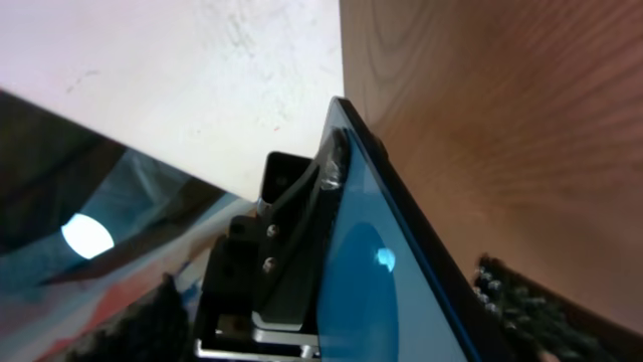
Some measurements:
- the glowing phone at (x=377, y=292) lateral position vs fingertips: right: 0.017 m
